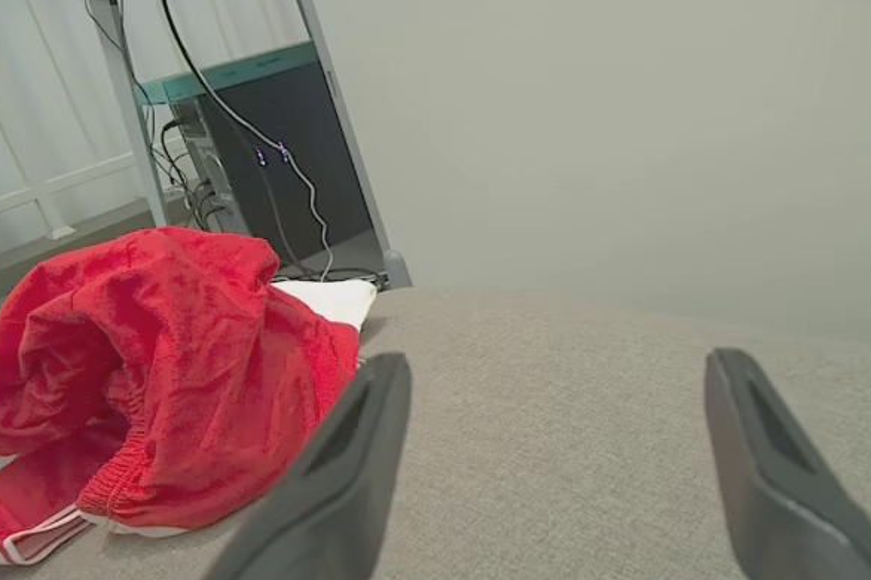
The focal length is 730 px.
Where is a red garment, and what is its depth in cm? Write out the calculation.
Position in the image: (155, 374)
Opposite edges: (96, 247), (157, 535)
Apparent span = √((157 − 96)² + (535 − 247)²) = 294 px
Actual span ≈ 13.9 cm
Depth = focal length × actual span / apparent span = 730 × 13.9 / 294 = 34.5 cm
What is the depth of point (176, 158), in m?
1.616
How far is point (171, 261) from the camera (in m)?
0.340
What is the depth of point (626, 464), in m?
0.326
